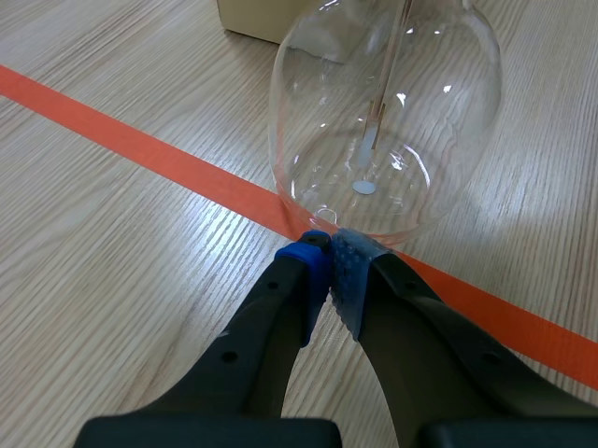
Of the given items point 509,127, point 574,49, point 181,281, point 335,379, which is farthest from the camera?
point 574,49

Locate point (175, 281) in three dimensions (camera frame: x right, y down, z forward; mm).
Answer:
(-60, 23, 173)

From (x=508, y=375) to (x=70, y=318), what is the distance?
0.570 ft

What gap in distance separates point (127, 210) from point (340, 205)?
0.366ft

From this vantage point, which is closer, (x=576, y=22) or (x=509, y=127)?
(x=509, y=127)

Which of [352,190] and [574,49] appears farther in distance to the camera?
[574,49]

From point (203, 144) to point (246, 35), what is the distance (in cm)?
10.7

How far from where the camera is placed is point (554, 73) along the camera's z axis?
24.5cm

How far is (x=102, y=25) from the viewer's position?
0.273m

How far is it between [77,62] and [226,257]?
0.192 m

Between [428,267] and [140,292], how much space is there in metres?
0.136

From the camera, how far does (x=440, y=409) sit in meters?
0.072

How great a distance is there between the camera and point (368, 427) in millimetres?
142

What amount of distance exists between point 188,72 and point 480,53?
7.99 inches

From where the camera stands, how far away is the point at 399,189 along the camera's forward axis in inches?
7.70

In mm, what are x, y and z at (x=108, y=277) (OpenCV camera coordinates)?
(-92, 22, 174)

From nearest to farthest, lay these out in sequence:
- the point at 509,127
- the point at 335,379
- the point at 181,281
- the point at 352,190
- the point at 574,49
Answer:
the point at 335,379 → the point at 181,281 → the point at 352,190 → the point at 509,127 → the point at 574,49

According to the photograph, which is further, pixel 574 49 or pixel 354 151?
pixel 574 49

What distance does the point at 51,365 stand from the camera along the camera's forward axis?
0.507 ft

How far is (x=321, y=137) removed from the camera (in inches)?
8.22

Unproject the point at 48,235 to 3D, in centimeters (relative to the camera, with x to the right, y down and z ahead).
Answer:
(-12.9, 0.2, 18.5)

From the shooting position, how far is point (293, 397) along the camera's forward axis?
0.148 meters

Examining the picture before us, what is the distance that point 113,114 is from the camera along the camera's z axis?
0.227 meters
